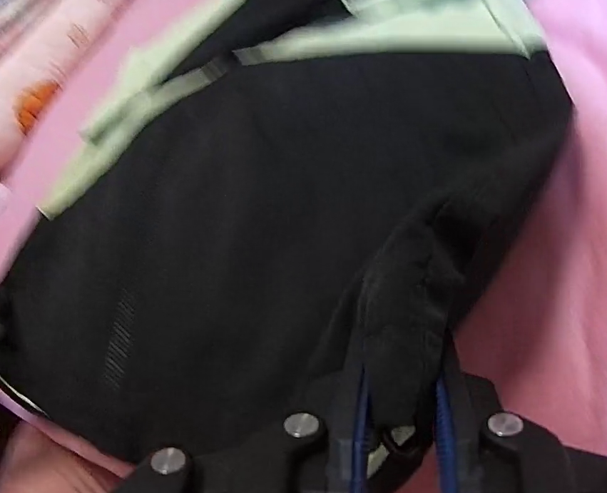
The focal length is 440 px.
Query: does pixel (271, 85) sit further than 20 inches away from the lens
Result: no
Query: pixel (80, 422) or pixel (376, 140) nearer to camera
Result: pixel (376, 140)
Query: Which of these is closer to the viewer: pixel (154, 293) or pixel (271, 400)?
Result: pixel (271, 400)
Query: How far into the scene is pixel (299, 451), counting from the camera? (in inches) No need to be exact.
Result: 3 inches
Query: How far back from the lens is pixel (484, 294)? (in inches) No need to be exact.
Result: 7 inches
